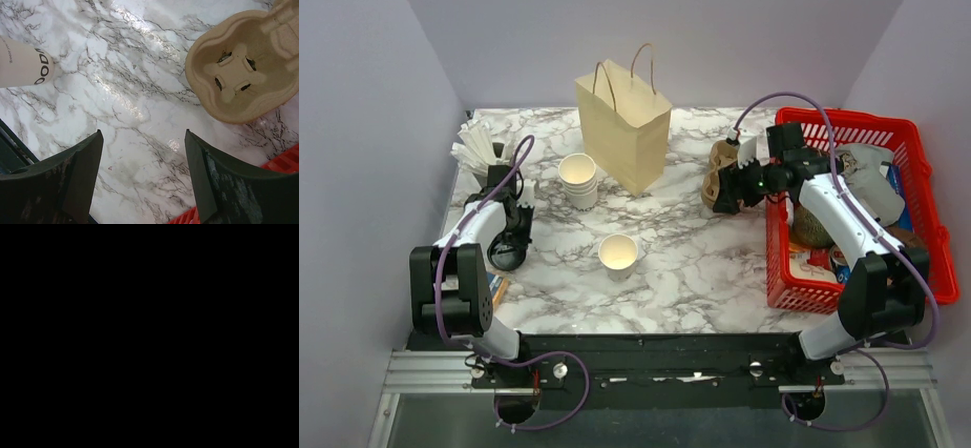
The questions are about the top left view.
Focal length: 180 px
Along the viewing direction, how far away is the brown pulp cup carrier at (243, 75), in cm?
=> 22.5
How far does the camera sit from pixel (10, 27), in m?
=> 0.351
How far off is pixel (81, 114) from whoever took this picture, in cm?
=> 33.3
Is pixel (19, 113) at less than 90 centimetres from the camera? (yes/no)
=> yes
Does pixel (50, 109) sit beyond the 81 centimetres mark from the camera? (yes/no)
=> no
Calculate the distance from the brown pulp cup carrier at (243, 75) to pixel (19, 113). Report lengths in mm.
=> 413
